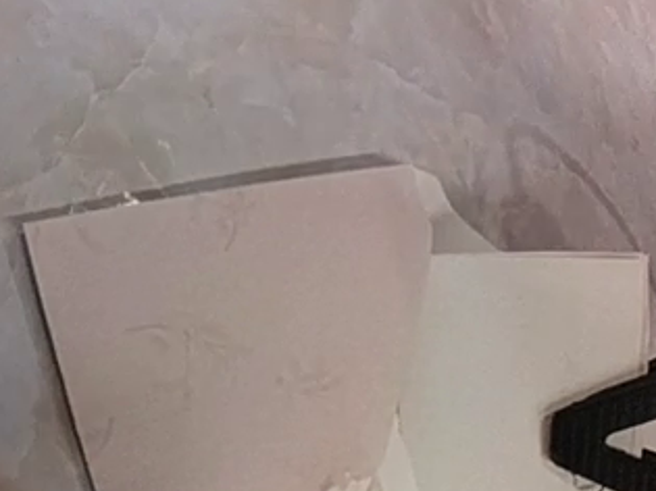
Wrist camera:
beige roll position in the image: no beige roll in view
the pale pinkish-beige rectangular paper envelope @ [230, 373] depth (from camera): 162 millimeters
